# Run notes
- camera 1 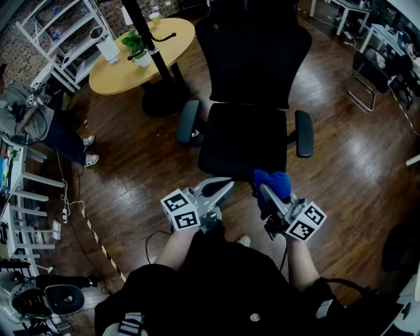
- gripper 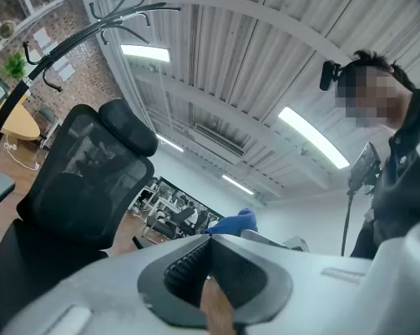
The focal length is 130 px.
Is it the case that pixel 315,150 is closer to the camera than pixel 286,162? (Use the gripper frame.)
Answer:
Yes.
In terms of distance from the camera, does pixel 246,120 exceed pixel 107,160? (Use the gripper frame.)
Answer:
Yes.
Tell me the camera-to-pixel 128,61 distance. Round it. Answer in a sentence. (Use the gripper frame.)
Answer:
Relative to the camera, pixel 128,61 sits at a depth of 1.9 m.
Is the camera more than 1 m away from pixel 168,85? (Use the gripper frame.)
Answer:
Yes.
